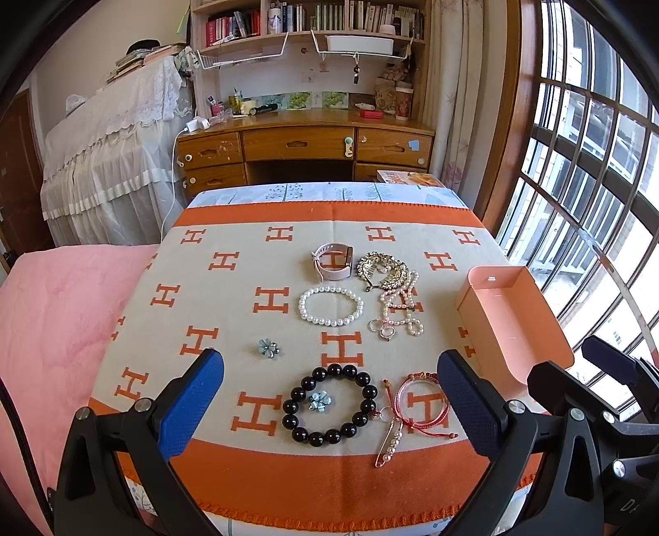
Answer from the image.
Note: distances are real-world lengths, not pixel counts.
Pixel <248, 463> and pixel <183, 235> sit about 42.1 cm from each other.
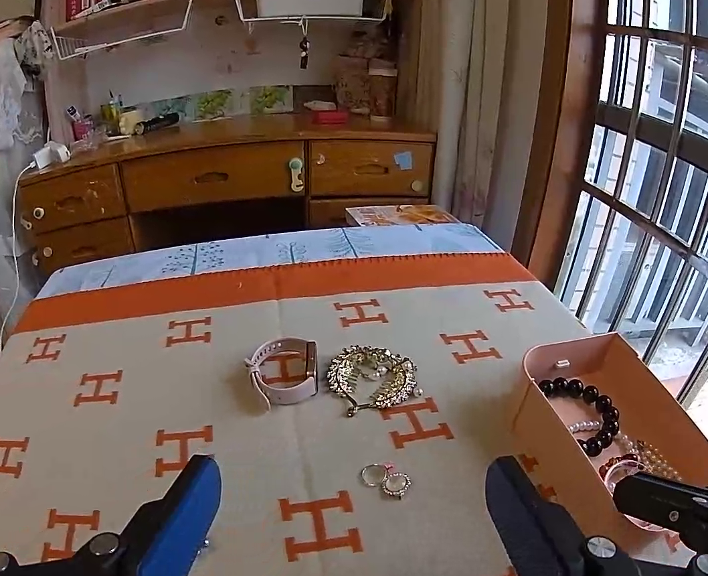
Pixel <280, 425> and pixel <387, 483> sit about 9.1 cm from each other.
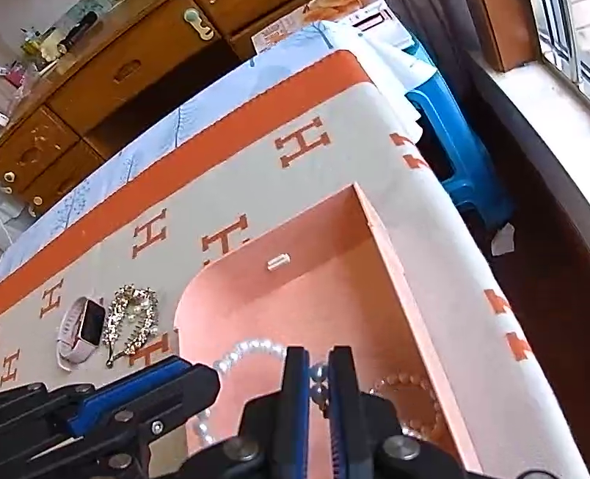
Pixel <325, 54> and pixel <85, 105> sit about 86.9 cm from each other.
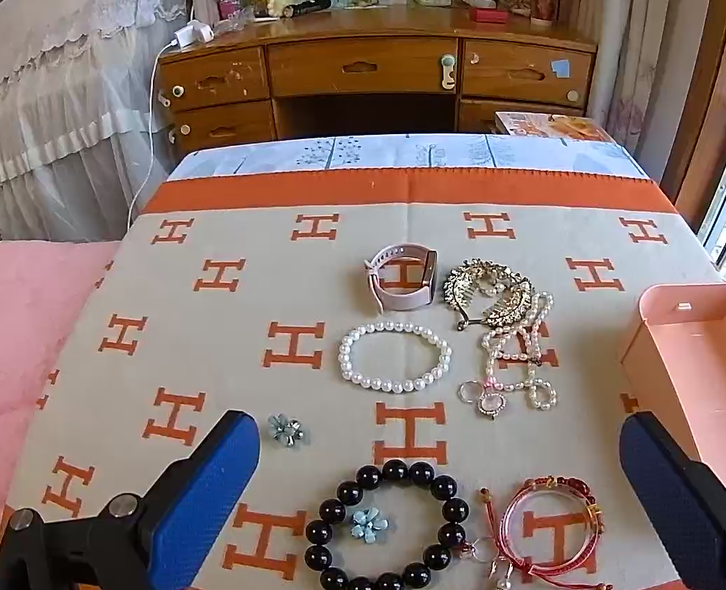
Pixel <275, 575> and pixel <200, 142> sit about 122.8 cm from each other.
